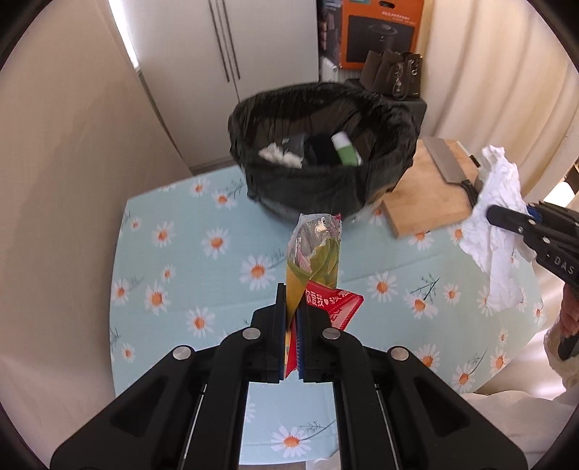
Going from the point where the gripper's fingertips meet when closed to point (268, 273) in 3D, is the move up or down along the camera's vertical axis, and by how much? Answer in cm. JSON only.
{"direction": "down", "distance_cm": 2.8}

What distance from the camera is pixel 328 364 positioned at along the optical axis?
6.5 centimetres

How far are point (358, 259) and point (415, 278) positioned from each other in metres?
0.110

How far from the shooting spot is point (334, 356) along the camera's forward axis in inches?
2.63

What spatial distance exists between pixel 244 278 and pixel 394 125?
12.83 inches

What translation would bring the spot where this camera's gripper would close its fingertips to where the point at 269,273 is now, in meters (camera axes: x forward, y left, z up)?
(0.232, 0.032, -0.028)

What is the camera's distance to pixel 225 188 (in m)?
0.458

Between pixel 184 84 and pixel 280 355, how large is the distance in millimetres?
1388

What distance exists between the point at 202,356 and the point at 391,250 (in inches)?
14.43

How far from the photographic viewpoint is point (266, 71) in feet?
3.332

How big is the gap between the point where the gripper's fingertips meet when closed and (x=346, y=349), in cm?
6.8

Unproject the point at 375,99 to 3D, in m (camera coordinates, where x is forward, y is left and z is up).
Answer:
(0.288, -0.138, 0.216)

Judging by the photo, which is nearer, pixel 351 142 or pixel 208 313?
pixel 208 313

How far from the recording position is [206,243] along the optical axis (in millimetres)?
398

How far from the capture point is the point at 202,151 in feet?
4.630

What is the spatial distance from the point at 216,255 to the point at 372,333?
294mm

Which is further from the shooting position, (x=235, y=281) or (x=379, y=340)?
(x=235, y=281)

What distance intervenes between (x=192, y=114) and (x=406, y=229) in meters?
1.340

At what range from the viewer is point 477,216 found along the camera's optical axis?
35.2cm

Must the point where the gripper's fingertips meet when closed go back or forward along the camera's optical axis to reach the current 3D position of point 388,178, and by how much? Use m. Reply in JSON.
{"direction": "forward", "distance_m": 0.106}

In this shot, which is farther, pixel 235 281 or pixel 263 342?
pixel 235 281

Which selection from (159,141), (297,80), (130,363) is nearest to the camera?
(130,363)

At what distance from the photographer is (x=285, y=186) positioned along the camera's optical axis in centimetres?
24.7

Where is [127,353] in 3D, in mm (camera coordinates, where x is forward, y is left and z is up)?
(298, 309, -225)

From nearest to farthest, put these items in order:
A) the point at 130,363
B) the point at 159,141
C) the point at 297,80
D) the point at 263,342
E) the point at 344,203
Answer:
the point at 263,342
the point at 344,203
the point at 130,363
the point at 159,141
the point at 297,80

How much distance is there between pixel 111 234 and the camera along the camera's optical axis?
1.413 ft

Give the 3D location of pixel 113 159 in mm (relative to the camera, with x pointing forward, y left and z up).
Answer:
(461, 498, 215)
